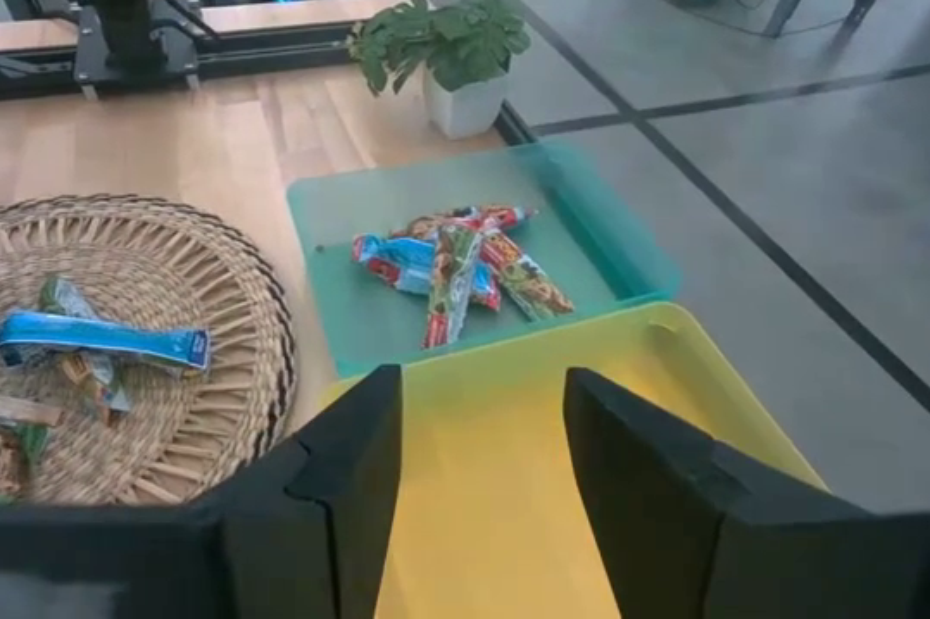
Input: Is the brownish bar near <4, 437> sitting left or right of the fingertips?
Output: left
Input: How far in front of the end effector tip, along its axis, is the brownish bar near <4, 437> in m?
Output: 0.18
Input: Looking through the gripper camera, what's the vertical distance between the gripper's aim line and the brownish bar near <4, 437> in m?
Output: down 0.13
